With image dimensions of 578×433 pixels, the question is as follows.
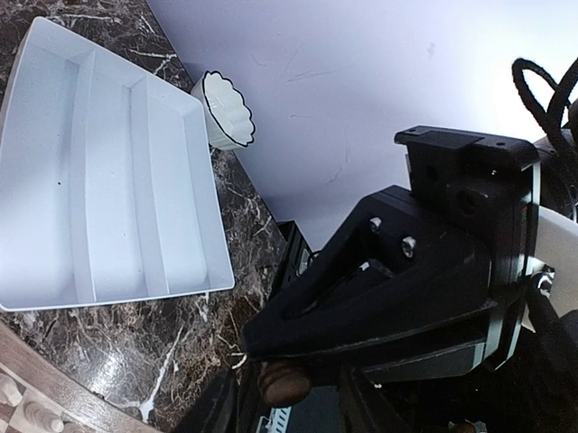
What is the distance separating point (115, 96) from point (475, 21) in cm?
57.8

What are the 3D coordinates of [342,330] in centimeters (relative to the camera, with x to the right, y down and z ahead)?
(1.8, 3.3, 8.5)

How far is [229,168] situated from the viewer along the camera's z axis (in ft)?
1.670

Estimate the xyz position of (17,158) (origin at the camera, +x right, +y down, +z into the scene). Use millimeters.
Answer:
(-220, -50, 190)

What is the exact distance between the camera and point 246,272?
1.496 feet

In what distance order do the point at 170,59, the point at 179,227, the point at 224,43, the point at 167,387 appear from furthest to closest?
the point at 224,43
the point at 170,59
the point at 179,227
the point at 167,387

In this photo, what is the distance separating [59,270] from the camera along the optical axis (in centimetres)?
20.5

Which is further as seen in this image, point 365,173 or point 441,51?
point 365,173

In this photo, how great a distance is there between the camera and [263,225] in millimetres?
550

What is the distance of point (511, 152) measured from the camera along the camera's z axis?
7.1cm

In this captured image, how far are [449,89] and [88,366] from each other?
644mm

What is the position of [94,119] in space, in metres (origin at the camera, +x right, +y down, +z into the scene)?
(-0.198, -0.104, 0.277)

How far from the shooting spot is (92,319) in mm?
220

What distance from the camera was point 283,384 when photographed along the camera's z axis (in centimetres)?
8.5

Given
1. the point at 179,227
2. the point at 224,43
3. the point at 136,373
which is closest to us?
the point at 136,373

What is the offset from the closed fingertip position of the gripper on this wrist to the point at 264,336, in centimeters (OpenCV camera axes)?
(-0.8, -1.7, 0.1)

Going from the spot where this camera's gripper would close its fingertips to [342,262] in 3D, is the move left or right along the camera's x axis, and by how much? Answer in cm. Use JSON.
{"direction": "right", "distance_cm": 2.2}

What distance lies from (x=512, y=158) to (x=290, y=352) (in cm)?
8.8

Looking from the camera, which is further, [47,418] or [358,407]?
[47,418]

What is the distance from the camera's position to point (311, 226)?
27.14 inches

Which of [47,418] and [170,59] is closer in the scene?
[47,418]

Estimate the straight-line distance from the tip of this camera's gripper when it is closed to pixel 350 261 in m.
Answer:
0.053

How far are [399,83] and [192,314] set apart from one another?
49.4cm

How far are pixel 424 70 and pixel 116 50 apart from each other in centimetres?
49.4

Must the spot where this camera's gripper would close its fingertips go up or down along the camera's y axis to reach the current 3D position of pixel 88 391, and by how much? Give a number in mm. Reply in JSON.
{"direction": "down", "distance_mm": 73}

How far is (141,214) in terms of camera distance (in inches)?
11.72

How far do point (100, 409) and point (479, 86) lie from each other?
68.9 centimetres
